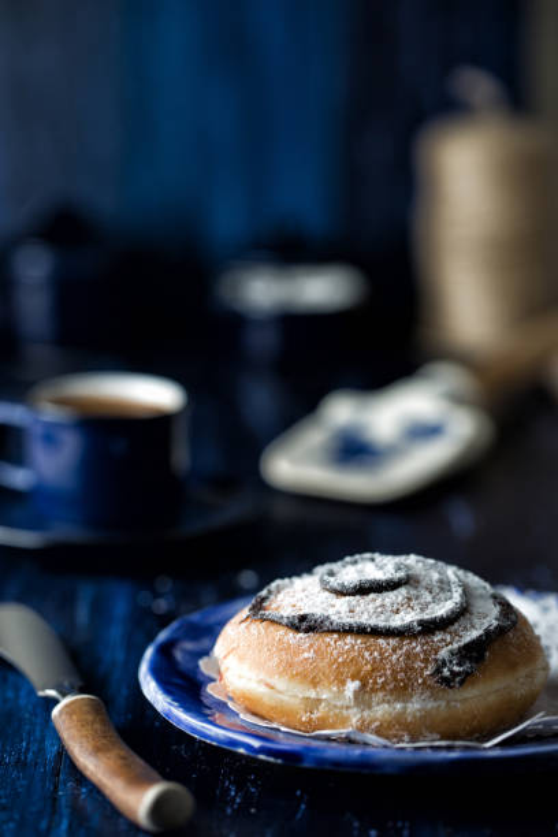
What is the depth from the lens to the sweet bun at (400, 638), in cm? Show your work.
Opposite edges: (212, 653), (545, 653)
Physical size across the view ≈ 11.4 cm
Size in pixels = 545 − 212 = 333 px
Focal length ≈ 2070 px
Depth = focal length × physical size ÷ size in pixels = 2070 × 11.4 ÷ 333 = 70.9 cm
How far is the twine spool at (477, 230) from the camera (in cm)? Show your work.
Opposite edges: (480, 70), (480, 355)
Physical size across the view ≈ 21.8 cm
Size in pixels = 355 − 70 = 285 px
Depth = focal length × physical size ÷ size in pixels = 2070 × 21.8 ÷ 285 = 158.3 cm
